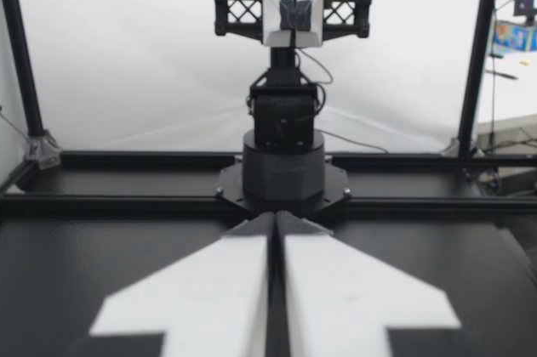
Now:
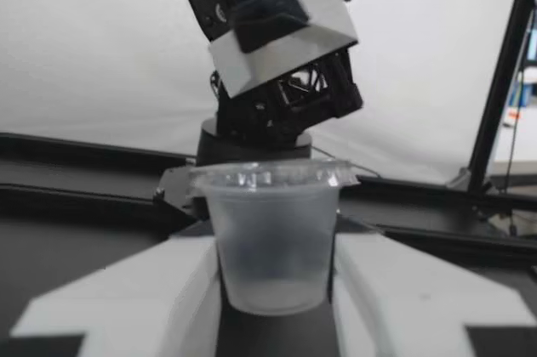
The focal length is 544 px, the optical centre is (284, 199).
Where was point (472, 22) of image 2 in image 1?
[450, 20]
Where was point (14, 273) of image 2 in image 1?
[136, 259]
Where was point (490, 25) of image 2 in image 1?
[465, 21]
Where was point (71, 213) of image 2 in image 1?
[161, 212]
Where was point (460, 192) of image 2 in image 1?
[452, 158]
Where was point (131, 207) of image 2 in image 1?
[201, 203]
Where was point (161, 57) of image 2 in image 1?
[205, 73]
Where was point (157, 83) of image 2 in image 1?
[205, 93]
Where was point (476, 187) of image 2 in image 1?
[464, 153]
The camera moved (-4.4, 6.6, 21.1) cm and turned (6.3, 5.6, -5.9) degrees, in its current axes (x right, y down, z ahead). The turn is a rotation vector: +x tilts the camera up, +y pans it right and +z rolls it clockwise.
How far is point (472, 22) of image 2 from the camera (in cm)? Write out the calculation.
Same point in image 1: (450, 20)
Lens distortion: small
Corrected for the turn = (450, 20) rotated by (-6.3, -5.6, 5.9) degrees = (403, 102)
Disparity in y = 102 - 22 = 80 px
Pixels from centre = 102 - 199 = -97 px
Depth = (focal length * move down - pixels from centre * move ahead) / disparity = (544 * 6.6 - (-97) * 21.1) / 80 = (3590.4 - (-2046.7)) / 80 = 5637.1 / 80 = 70.5 cm
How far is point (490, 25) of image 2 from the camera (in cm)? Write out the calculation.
Same point in image 1: (465, 21)
Lens distortion: small
Corrected for the turn = (465, 21) rotated by (-6.3, -5.6, 5.9) degrees = (417, 105)
Disparity in y = 105 - 25 = 80 px
Pixels from centre = 105 - 199 = -94 px
Depth = (focal length * move down - pixels from centre * move ahead) / disparity = (544 * 6.6 - (-94) * 21.1) / 80 = (3590.4 - (-1983.4)) / 80 = 5573.8 / 80 = 69.7 cm
